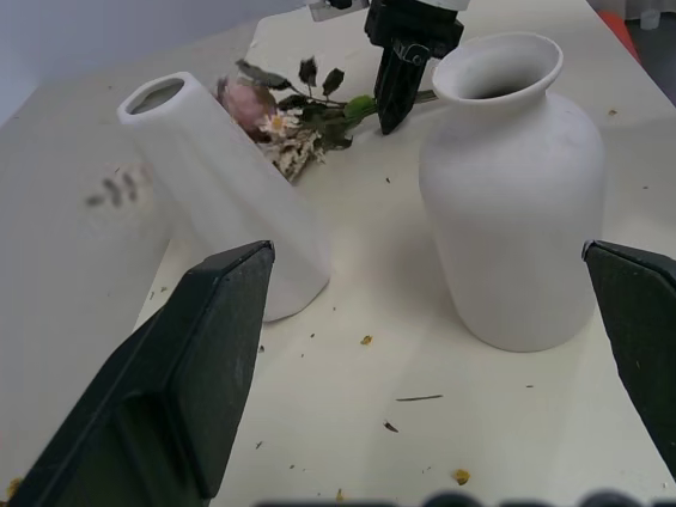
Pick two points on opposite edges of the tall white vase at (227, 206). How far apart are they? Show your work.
True size ≈ 14.7 cm
Edges: (131, 96), (310, 300)
Apparent size = √((310 − 131)² + (300 − 96)²) = 271 px
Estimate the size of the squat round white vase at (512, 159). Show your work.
True size ≈ 14.4 cm
Edges: (512, 34), (512, 350)
Apparent size = 350 − 34 = 316 px
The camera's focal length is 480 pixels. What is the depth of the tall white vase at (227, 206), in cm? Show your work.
Distance = focal length × true size ÷ apparent size = 480 × 14.7 ÷ 271 = 26.0 cm
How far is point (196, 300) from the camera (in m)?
0.071
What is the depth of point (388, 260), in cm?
29.9
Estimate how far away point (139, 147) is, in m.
0.219
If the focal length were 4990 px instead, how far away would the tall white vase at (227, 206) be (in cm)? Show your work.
Distance = focal length × true size ÷ apparent size = 4990 × 14.7 ÷ 271 = 270.7 cm
